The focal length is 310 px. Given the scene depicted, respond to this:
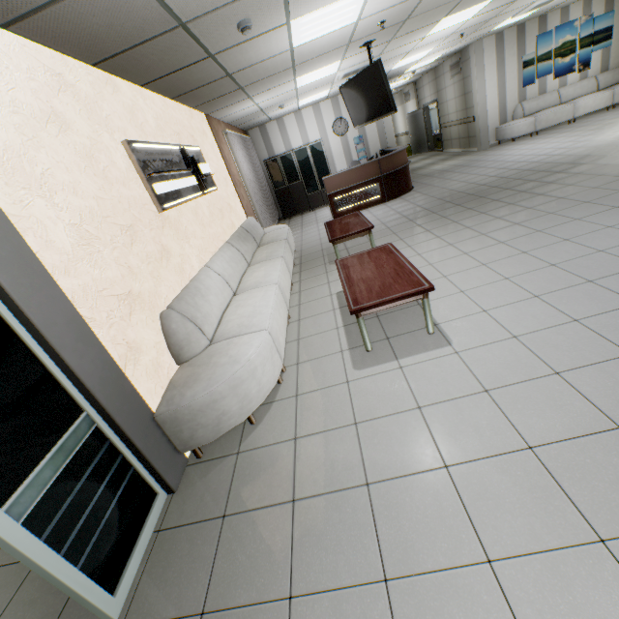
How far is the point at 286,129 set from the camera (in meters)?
11.0

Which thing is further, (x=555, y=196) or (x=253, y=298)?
(x=555, y=196)

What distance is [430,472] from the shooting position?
1.91 meters

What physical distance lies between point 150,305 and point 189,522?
5.82 ft

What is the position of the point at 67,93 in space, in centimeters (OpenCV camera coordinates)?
(-202, -180, 258)

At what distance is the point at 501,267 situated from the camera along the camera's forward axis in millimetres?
3764

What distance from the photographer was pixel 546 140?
365 inches

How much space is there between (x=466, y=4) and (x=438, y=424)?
290 inches

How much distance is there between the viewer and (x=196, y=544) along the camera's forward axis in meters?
2.00

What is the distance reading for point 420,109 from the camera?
15383 millimetres

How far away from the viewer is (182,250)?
3.74 meters

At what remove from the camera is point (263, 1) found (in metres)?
2.98

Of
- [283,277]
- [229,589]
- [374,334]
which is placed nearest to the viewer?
[229,589]

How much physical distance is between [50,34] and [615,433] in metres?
4.68

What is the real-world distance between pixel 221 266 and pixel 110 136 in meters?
1.78

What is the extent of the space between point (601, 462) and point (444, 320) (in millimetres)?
1706

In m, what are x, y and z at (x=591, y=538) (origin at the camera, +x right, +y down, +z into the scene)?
(1.30, 1.05, 1.42)

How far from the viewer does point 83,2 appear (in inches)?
84.6

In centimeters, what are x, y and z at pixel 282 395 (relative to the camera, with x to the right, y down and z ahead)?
(-26, 83, 301)

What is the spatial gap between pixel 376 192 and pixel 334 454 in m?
8.07

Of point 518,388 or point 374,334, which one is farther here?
point 374,334

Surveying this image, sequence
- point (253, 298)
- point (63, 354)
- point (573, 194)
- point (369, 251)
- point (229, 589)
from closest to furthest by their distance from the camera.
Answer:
point (229, 589) < point (63, 354) < point (253, 298) < point (369, 251) < point (573, 194)

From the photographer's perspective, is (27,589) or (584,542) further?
(27,589)
